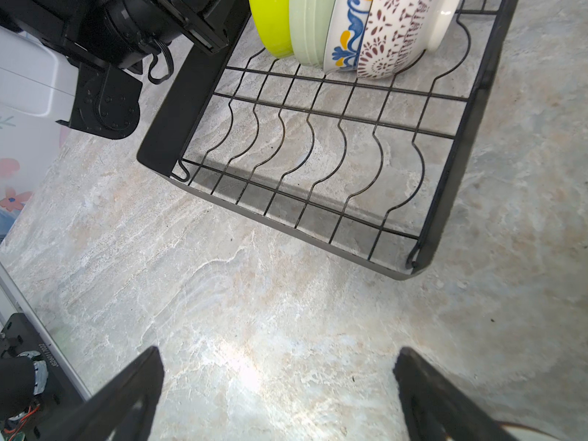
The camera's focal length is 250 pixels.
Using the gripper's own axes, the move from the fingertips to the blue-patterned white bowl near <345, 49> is 2.1 inches right, 4.5 inches up and 7.4 inches forward.
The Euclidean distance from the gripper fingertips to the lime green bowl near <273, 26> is 9.7 inches.
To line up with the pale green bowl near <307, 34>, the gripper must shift right.
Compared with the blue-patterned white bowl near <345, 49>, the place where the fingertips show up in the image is lower.
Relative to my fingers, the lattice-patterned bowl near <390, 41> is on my right.
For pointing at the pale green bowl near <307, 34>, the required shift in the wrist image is up.
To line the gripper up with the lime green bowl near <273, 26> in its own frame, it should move 0.4 inches left and 5.3 inches up.
